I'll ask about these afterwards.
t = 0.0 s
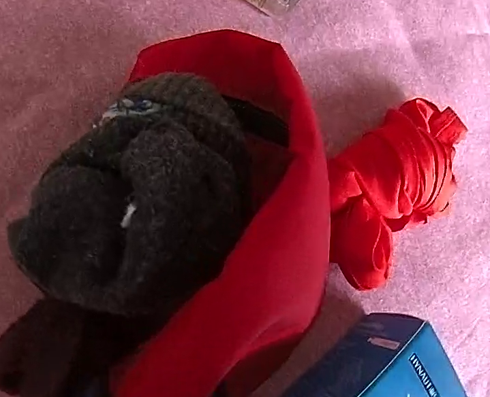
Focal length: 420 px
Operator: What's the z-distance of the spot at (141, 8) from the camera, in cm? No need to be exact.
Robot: 17 centimetres
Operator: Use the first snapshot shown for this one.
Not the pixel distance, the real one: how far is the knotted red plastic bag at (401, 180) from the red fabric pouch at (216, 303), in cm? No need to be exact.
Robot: 10 centimetres
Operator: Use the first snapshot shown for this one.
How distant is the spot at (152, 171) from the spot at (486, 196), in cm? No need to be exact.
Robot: 21 centimetres
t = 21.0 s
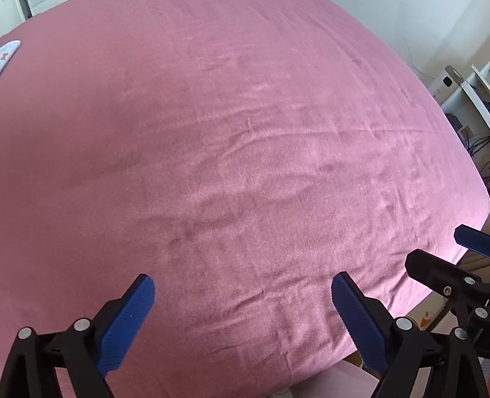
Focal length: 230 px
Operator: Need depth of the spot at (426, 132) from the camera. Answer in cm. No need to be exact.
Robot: 50 centimetres
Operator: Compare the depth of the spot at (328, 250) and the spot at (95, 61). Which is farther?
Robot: the spot at (95, 61)
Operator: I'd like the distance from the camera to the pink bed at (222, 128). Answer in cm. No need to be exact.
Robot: 40 centimetres
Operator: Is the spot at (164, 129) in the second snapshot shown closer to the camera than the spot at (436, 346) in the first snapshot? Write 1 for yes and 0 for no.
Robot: 0
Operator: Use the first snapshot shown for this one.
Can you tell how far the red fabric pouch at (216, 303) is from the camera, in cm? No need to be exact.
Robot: 9 centimetres
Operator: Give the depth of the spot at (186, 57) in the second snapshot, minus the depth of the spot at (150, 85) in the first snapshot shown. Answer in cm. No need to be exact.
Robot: 37 centimetres
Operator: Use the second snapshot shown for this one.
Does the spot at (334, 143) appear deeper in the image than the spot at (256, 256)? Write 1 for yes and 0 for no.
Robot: 1
